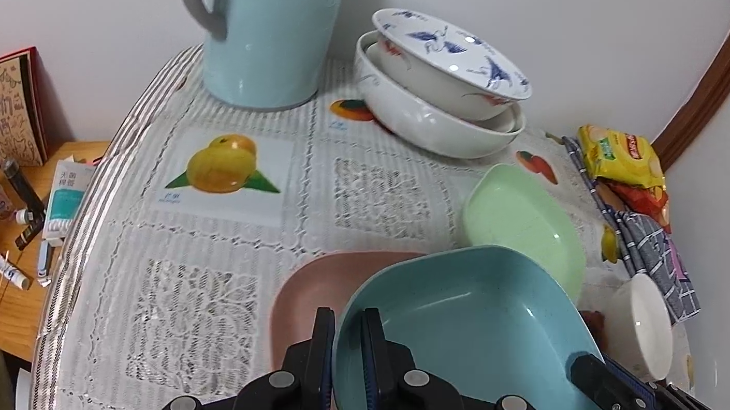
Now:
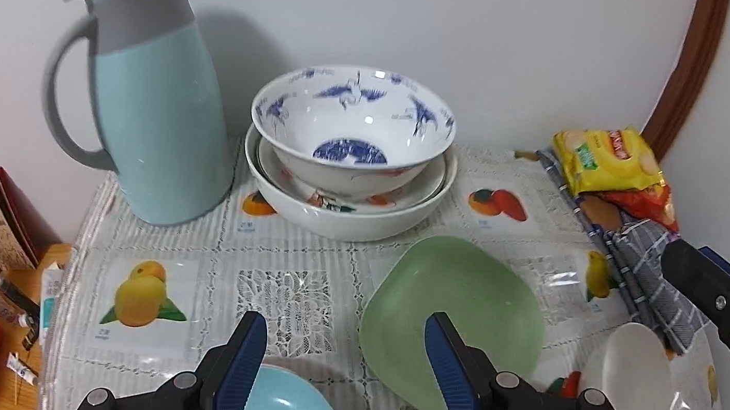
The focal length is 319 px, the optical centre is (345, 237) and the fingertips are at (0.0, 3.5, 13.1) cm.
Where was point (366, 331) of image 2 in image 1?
[460, 226]
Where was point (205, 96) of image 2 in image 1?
[332, 3]
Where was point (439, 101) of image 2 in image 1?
[513, 66]
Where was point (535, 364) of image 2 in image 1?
[577, 291]
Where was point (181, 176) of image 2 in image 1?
[289, 62]
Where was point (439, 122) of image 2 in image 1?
[513, 81]
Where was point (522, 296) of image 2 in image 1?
[569, 235]
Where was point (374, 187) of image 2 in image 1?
[470, 112]
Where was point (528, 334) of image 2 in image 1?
[572, 266]
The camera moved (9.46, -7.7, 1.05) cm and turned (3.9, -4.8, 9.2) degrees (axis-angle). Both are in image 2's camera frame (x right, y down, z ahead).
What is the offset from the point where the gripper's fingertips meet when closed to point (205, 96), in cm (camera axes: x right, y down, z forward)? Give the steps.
Same point in image 1: (332, 3)
Lens distortion: too large to triangulate
Depth: about 23.1 cm
Right of the camera: about -11.8 cm
Down from the camera: about -11.9 cm
Offset = (right, down, depth) - fingertips = (-11.8, -11.9, 23.1) - (0.0, 3.5, 13.1) = (-11.8, -15.4, 10.0) cm
Between the fingers? no
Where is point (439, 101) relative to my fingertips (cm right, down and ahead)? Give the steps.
Same point in image 1: (513, 66)
Lens distortion: too large to triangulate
Depth: about 27.9 cm
Right of the camera: about 9.1 cm
Down from the camera: about -13.2 cm
Offset = (right, down, depth) - fingertips = (9.1, -13.2, 27.9) - (0.0, 3.5, 13.1) = (9.1, -16.7, 14.8) cm
Between the fingers? no
